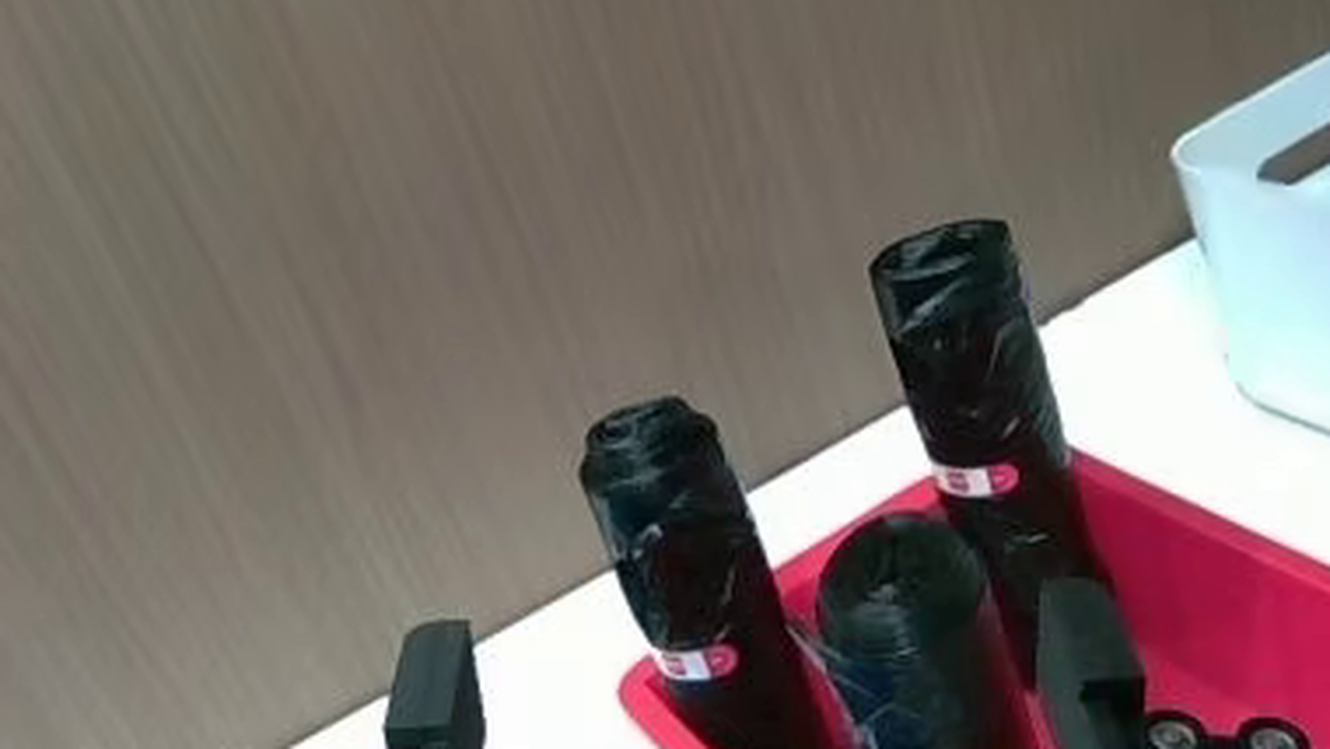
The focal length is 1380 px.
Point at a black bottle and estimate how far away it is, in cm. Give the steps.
Position in the image: (663, 484)
Edges: (657, 660), (781, 613)
Apparent size = √((781 − 657)² + (660 − 613)²) = 133 px
Physical size ≈ 3.9 cm
Distance = focal length × physical size ÷ apparent size = 1380 × 3.9 ÷ 133 = 40.5 cm
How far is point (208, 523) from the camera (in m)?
0.54
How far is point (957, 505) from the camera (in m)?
0.45
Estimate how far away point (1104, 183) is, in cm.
71.4
